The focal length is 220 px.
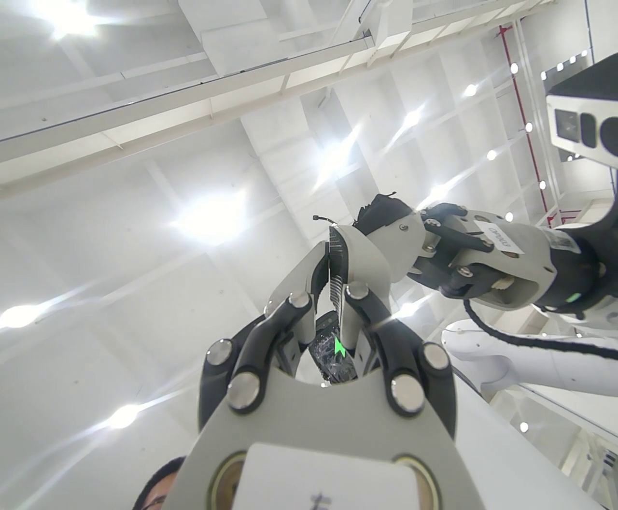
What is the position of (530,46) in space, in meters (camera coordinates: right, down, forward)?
(3.764, -3.576, 3.969)

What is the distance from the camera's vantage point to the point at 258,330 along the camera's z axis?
0.08 metres

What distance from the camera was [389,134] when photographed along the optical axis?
3130mm

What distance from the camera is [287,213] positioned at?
2.64 metres

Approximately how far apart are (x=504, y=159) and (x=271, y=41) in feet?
14.29

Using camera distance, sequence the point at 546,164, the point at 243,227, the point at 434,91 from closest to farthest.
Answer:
the point at 243,227
the point at 434,91
the point at 546,164

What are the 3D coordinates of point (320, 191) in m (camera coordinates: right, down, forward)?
(-0.082, -0.564, 2.605)

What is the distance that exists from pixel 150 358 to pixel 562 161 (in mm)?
8184

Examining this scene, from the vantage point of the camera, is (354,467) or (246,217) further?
(246,217)

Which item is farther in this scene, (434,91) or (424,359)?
(434,91)

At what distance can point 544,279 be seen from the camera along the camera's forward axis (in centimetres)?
15.6

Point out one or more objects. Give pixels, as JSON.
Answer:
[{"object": "zip tie", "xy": [316, 218]}]

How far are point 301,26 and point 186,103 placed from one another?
5.717 ft

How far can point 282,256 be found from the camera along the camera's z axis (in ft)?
8.75

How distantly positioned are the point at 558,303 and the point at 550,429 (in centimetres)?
624.8

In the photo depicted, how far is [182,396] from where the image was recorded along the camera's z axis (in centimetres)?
224.1

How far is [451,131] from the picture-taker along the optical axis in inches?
140.39

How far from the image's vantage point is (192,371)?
7.424ft
